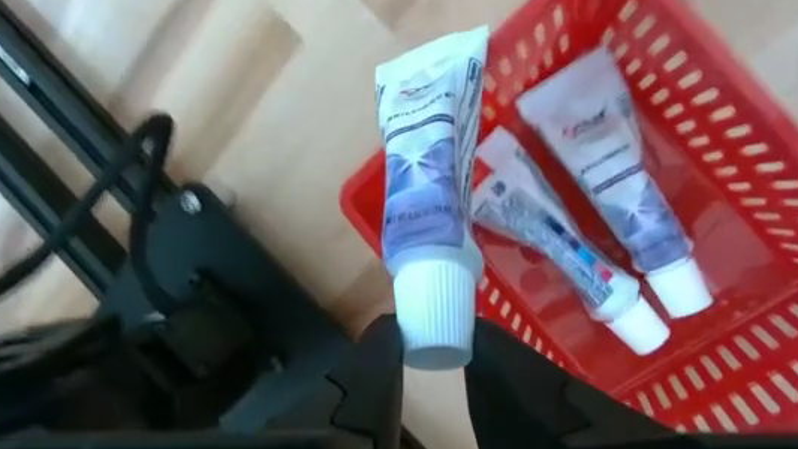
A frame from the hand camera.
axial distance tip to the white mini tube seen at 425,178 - 0.4 in
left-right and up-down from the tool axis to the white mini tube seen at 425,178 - left: 0.1 in, then up: 1.4 in
